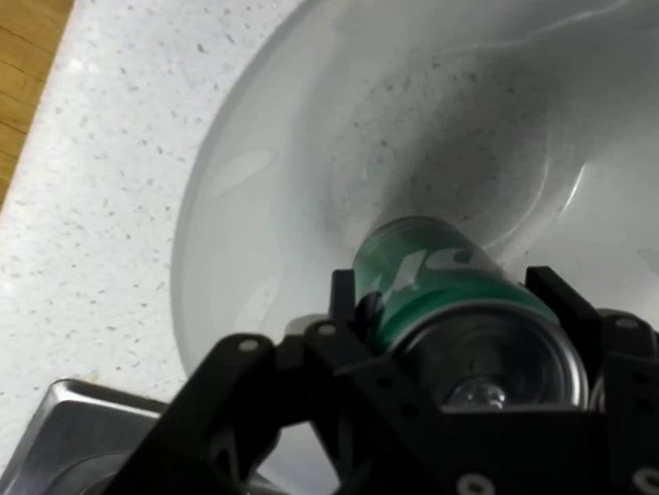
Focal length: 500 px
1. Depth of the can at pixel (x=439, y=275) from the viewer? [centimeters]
13.9 cm.
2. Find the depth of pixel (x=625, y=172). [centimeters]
21.4 cm.
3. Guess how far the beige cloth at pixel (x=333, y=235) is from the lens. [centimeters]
Beige cloth not found.
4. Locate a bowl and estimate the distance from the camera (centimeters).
(x=228, y=226), 21.1 cm
